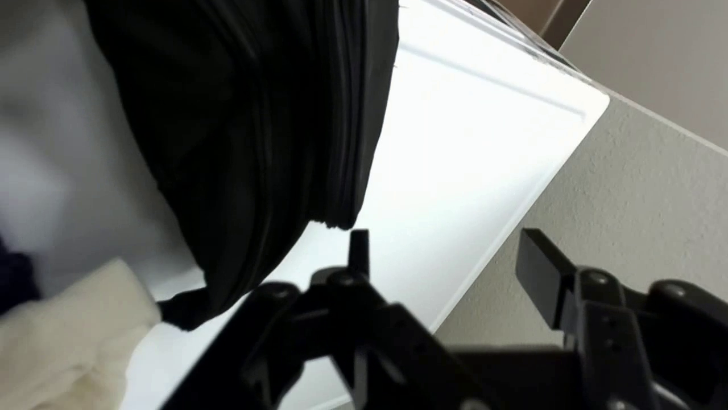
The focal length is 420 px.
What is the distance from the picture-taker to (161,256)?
0.29 m

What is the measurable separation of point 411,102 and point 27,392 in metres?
0.30

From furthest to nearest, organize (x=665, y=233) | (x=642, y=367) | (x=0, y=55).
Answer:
(x=665, y=233), (x=0, y=55), (x=642, y=367)

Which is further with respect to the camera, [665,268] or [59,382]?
[665,268]

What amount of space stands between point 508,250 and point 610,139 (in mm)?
239

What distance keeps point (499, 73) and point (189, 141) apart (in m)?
0.27

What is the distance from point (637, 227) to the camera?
24.00 inches

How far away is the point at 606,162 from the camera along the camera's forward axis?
62.3 cm

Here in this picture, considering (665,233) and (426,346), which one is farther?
(665,233)

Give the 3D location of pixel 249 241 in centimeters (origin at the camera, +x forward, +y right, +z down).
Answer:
(24.2, -6.7, 2.0)

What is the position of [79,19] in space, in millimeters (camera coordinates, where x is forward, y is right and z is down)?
(181, -125, -81)

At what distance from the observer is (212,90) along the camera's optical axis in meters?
0.20

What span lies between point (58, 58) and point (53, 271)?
0.438 ft

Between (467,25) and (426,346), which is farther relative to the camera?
(467,25)

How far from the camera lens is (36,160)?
208 mm

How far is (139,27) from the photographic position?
0.18 m

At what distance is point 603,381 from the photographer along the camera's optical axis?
0.249 ft

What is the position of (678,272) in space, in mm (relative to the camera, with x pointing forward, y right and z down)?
(581, 433, 91)

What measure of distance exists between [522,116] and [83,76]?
1.257 feet

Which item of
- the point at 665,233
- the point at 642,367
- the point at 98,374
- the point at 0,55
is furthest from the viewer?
the point at 665,233

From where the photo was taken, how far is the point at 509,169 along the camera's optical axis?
508mm

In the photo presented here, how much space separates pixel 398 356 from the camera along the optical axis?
0.09 metres

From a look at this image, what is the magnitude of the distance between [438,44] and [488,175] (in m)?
0.22
